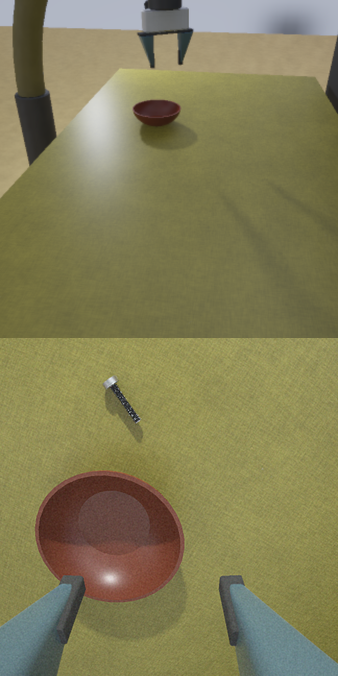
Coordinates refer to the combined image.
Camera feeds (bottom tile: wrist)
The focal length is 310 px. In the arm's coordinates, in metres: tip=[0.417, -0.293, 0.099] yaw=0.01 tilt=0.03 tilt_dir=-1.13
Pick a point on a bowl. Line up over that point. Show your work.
Bowl: at (109, 535)
Going straight down, the gripper lands at: (157, 496)
Error right in the image ≈ -0.040 m
Error up in the image ≈ -0.043 m
Image right, in the arm's axes = (cos(yaw), sin(yaw)) = (cos(0.01), sin(0.01)) = (1.000, 0.010)
Image up, in the arm's axes = (-sin(yaw), cos(yaw)) = (-0.010, 1.000)
Move = error right × image right + error up × image up = -0.040 × (1.000, 0.010) + (-0.043) × (-0.010, 1.000) = (-0.040, -0.043) m
New position = tip + move = (0.417, -0.293) + (-0.040, -0.043) = (0.377, -0.336) m
Distance to move = √((-0.040)² + (-0.043)²) = 0.059 m
Lined up already (within 0.02 m)? 0.059 ≥ 0.02, so no
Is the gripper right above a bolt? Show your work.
Bolt: at (121, 397)
Going straight down, the gripper lands at: (157, 496)
Error right in the image ≈ -0.023 m
Error up in the image ≈ 0.068 m
Image right, in the arm's axes = (cos(yaw), sin(yaw)) = (cos(0.01), sin(0.01)) = (1.000, 0.010)
Image up, in the arm's axes = (-sin(yaw), cos(yaw)) = (-0.010, 1.000)
Move = error right × image right + error up × image up = -0.023 × (1.000, 0.010) + 0.068 × (-0.010, 1.000) = (-0.024, 0.068) m
New position = tip + move = (0.417, -0.293) + (-0.024, 0.068) = (0.393, -0.225) m
Distance to move = √((-0.024)² + 0.068²) = 0.072 m
Lined up (within 0.02 m)? 0.072 ≥ 0.02, so no
